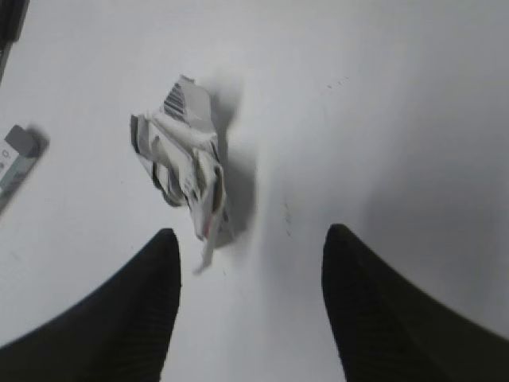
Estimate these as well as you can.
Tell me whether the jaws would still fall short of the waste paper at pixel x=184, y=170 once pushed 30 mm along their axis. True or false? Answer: true
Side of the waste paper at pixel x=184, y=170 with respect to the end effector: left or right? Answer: left
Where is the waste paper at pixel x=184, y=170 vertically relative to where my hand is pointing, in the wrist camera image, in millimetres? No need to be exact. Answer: 3 up
